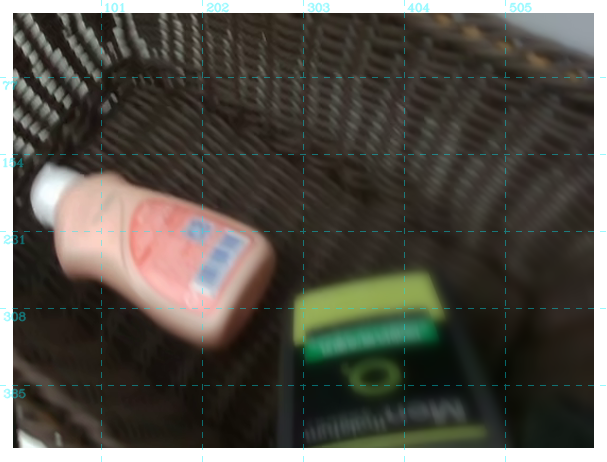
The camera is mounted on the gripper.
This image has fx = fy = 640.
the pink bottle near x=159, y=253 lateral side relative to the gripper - left
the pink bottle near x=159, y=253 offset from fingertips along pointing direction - 13.6 cm
